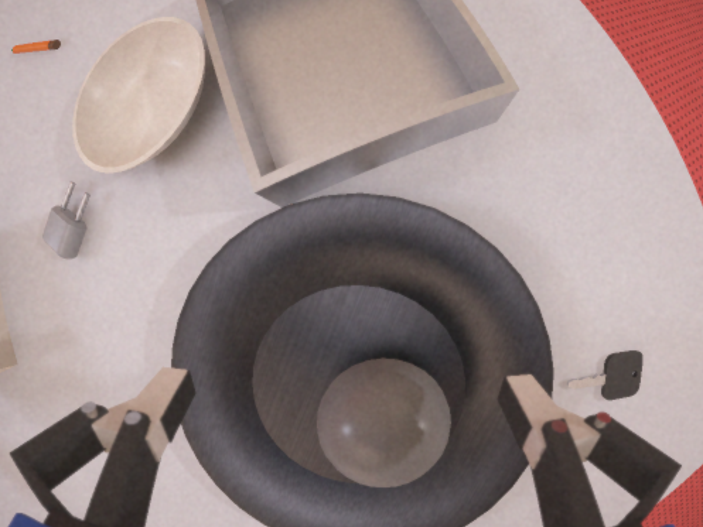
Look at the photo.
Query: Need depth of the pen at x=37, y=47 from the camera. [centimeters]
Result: 19.4
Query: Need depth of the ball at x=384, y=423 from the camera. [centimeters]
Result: 11.3
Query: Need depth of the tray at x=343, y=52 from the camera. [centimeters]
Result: 16.9
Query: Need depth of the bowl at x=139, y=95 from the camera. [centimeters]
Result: 18.1
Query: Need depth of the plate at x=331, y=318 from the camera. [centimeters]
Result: 16.7
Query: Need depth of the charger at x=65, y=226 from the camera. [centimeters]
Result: 17.2
